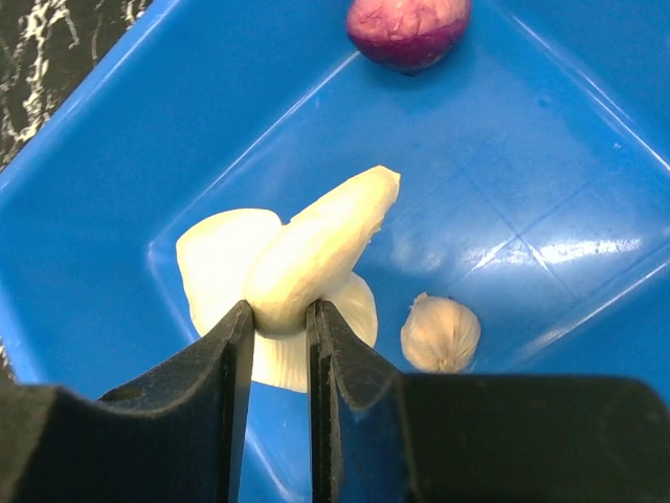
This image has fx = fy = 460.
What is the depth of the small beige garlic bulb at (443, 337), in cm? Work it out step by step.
True span: about 4.2 cm
Endpoints: (404, 324), (477, 348)
Apparent span = sqrt((477 - 404)^2 + (348 - 324)^2) = 77 px
Depth = focal length * true span / apparent span = 460 * 4.2 / 77 = 25.1 cm
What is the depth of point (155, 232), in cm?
37.5
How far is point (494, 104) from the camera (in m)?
0.289
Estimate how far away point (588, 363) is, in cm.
24.1
